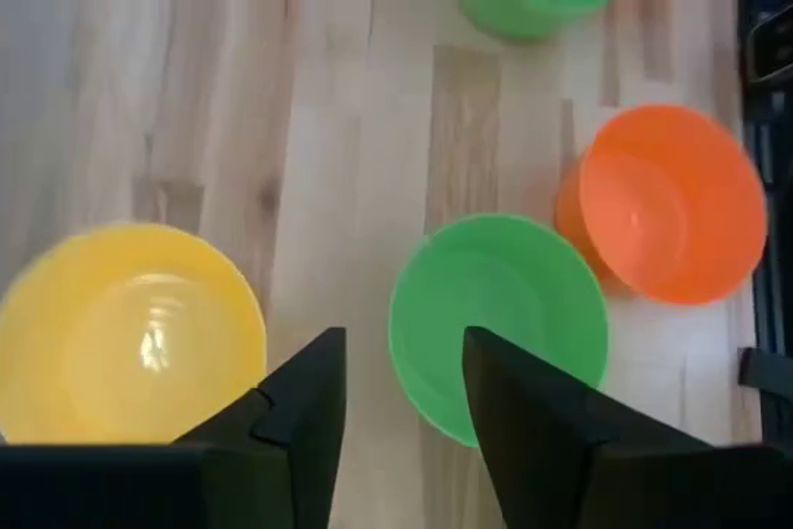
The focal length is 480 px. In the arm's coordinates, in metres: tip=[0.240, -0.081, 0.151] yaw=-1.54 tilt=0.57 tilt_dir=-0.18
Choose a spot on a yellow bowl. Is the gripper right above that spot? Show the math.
Yellow bowl: pixel (128, 335)
Going straight down, the gripper lands at: (346, 364)
Gap right in the picture ~ -0.117 m
Gap up in the picture ~ 0.016 m
Picture right, in the arm's axes = (cos(yaw), sin(yaw)) = (cos(-1.54), sin(-1.54)) = (0.031, -1.000)
Picture up, in the arm's axes = (-sin(yaw), cos(yaw)) = (1.000, 0.031)
Move = gap right * picture right + gap up * picture up = -0.117 * (0.031, -1.000) + 0.016 * (1.000, 0.031) = (0.012, 0.117) m
New position = tip + move = (0.240, -0.081) + (0.012, 0.117) = (0.252, 0.036) m
Distance to move = sqrt(0.012**2 + 0.117**2) = 0.118 m
Lined up (within 0.02 m)? 0.118 >= 0.02, so no
